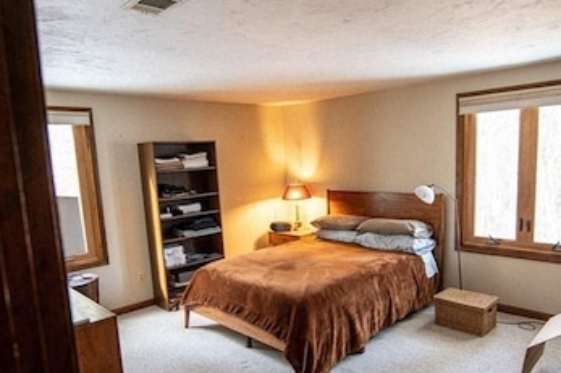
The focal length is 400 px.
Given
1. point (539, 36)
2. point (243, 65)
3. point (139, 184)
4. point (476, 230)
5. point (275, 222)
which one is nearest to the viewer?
point (539, 36)

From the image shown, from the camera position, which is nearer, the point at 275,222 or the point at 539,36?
the point at 539,36

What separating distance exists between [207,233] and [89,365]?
2751 mm

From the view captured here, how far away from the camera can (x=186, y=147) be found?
4.89m

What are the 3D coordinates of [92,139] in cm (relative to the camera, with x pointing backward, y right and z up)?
(-417, -181, 43)

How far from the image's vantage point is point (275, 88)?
414 centimetres

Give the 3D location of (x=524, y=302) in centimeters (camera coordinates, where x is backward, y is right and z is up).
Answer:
(-344, 225, -107)

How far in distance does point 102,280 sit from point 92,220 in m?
0.62

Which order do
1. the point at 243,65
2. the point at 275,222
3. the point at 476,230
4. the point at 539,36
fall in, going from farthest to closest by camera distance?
the point at 275,222, the point at 476,230, the point at 243,65, the point at 539,36

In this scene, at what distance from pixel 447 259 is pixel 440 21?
2.58 meters

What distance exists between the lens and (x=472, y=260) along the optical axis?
149 inches

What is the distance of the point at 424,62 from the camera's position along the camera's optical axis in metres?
3.09

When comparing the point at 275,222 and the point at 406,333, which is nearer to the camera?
the point at 406,333

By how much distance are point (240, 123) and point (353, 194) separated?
1.70 meters

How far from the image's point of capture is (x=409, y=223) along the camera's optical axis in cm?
387

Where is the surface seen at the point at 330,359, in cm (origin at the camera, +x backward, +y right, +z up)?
(-275, 37, -124)

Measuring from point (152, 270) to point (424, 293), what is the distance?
9.63 ft

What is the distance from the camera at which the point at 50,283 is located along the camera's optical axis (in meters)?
0.60

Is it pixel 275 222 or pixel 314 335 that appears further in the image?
pixel 275 222

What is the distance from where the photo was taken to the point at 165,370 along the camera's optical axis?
9.98ft

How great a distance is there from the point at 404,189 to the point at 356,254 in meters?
1.01

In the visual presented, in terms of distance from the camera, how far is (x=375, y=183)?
180 inches

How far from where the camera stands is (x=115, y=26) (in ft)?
7.22
